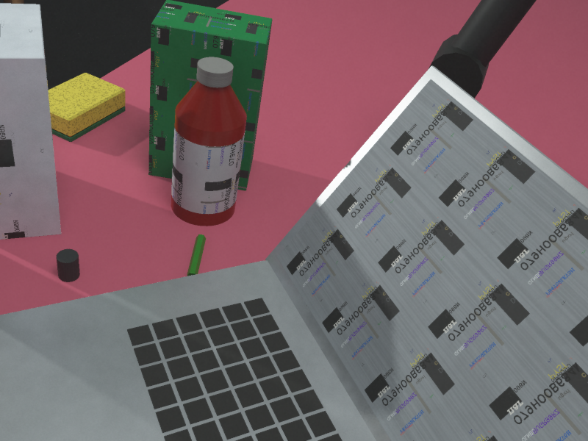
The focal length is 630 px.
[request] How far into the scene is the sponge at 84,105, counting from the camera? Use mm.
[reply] The sponge at 84,105 sits about 676 millimeters away.
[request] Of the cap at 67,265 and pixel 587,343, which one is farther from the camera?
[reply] Looks like the cap at 67,265.
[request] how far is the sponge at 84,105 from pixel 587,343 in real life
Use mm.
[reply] Roughly 540 millimeters.
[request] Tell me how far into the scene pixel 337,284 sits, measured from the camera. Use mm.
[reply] About 496 millimeters from the camera.
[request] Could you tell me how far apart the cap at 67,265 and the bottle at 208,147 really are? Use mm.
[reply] Close to 151 millimeters.
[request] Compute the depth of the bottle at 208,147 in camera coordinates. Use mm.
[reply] Depth: 543 millimeters.
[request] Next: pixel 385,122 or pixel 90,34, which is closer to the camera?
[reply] Pixel 385,122, I think.
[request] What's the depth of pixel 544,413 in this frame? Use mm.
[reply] 366 millimeters from the camera.
